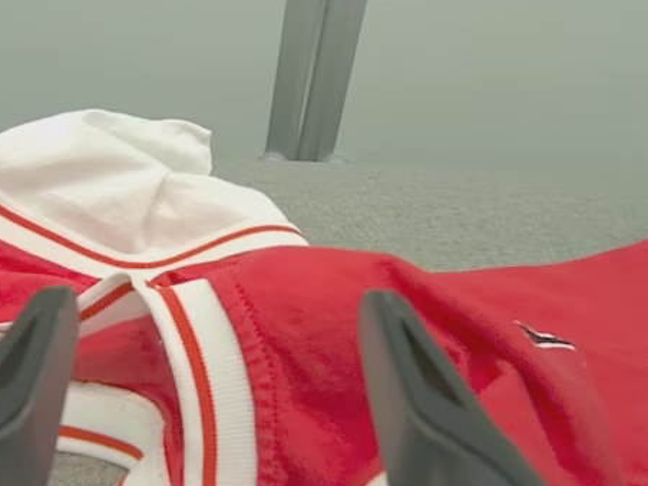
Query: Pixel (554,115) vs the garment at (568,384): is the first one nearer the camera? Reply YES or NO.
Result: NO.
